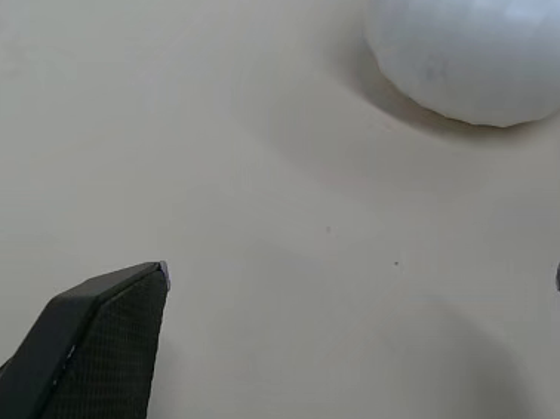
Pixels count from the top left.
[INFO] distant one of the point at (406, 390), the point at (332, 42): The point at (332, 42)
[INFO] distance from camera to the point at (461, 51): 14.7 centimetres
[INFO] far object the point at (71, 393) vs the point at (348, 203): The point at (348, 203)
[INFO] the point at (434, 119) camera depth: 16.2 centimetres
[INFO] the point at (328, 104) depth: 16.6 centimetres
